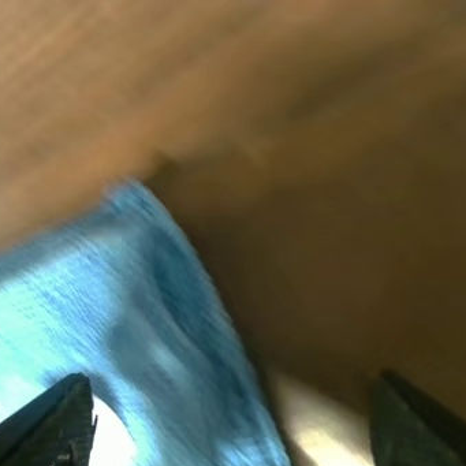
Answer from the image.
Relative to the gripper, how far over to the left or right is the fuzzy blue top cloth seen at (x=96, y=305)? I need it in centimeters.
left 3.9 cm
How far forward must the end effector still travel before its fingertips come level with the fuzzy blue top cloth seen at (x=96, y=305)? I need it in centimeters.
around 4.1 cm
